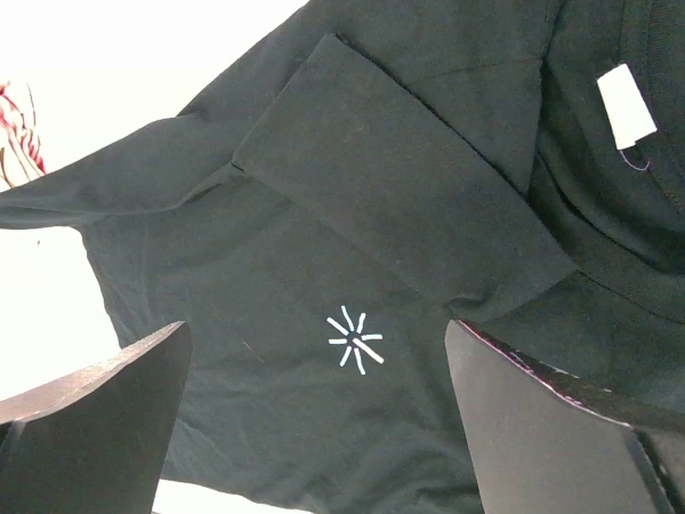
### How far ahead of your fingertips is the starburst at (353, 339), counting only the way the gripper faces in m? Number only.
0.097

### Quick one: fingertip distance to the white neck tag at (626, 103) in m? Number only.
0.160

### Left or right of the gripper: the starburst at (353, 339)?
right

